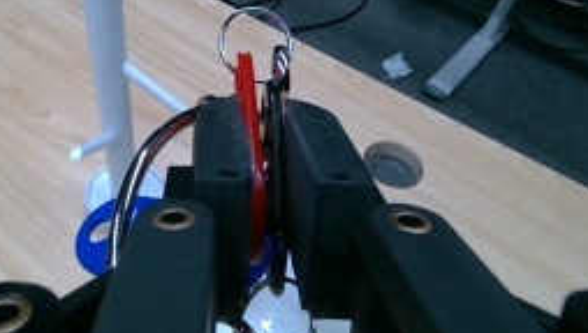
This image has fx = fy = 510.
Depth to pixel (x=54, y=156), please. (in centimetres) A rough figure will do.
38 cm
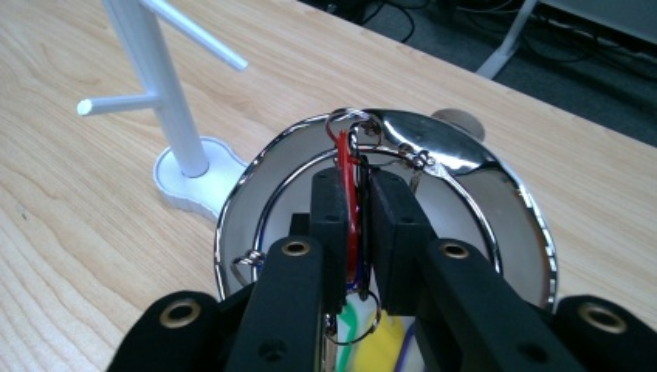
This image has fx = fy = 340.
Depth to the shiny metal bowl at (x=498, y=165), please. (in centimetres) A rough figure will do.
11 cm
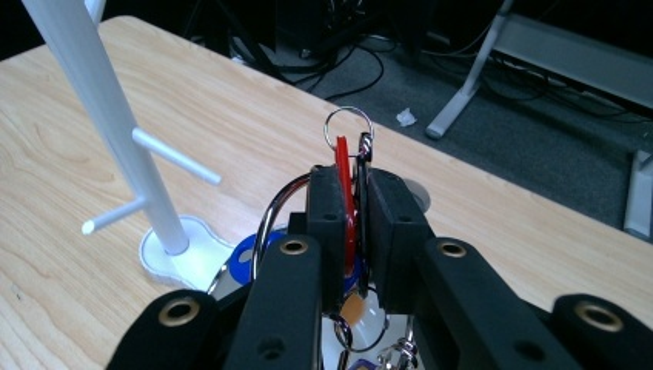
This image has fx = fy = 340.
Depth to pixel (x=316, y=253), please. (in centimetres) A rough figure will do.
7 cm
